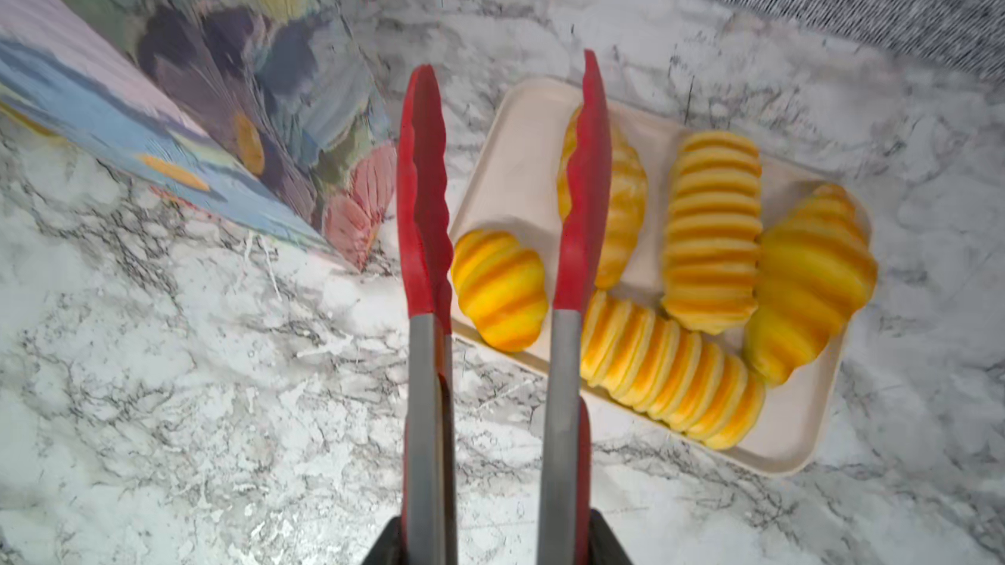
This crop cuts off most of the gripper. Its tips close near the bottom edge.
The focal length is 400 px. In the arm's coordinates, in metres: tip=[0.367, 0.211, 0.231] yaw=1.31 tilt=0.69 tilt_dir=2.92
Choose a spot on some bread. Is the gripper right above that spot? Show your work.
Bread: pixel (710, 231)
Spot straight below the gripper: (502, 452)
Gap right in the picture ≈ 0.148 m
Gap up in the picture ≈ 0.147 m
Picture right, in the arm's axes = (cos(yaw), sin(yaw)) = (cos(1.31), sin(1.31)) = (0.258, 0.966)
Picture up, in the arm's axes = (-sin(yaw), cos(yaw)) = (-0.966, 0.258)
Move = gap right × picture right + gap up × picture up = 0.148 × (0.258, 0.966) + 0.147 × (-0.966, 0.258) = (-0.104, 0.181) m
New position = tip + move = (0.367, 0.211) + (-0.104, 0.181) = (0.263, 0.392) m
Length of the move = √((-0.104)² + 0.181²) = 0.209 m
Lined up (within 0.02 m)? 0.209 ≥ 0.02, so no
